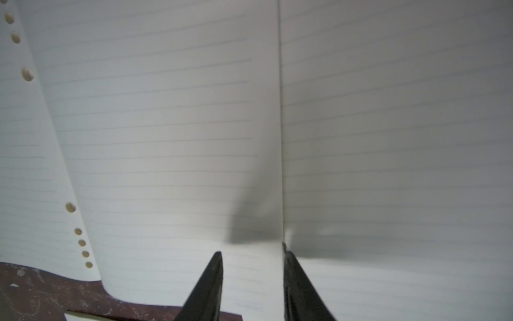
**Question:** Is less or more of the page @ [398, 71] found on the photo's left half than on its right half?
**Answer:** less

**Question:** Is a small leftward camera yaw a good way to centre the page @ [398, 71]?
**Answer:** no

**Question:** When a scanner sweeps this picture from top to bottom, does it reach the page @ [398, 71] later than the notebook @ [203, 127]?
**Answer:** no

